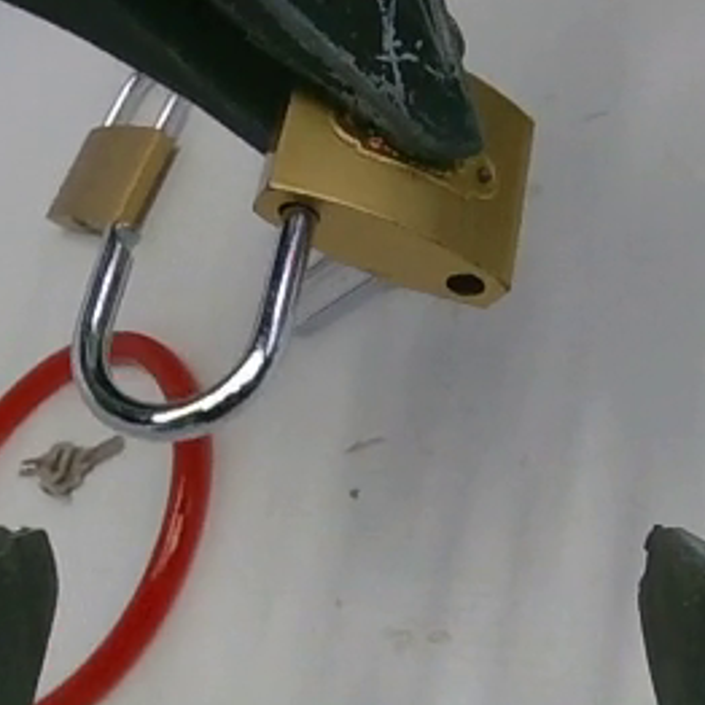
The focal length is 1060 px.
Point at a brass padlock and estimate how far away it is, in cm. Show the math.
Position in the image: (431, 230)
Endpoints: (279, 142), (522, 203)
Size in the image = sqrt((522 - 279)^2 + (203 - 142)^2) = 251 px
Physical size: about 4.6 cm
Distance = focal length * physical size / size in the image = 1060 * 4.6 / 251 = 19.4 cm
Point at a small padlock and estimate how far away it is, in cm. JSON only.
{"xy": [119, 168], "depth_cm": 48.5}
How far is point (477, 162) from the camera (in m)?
0.190
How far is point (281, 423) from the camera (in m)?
0.372
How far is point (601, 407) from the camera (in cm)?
29.2
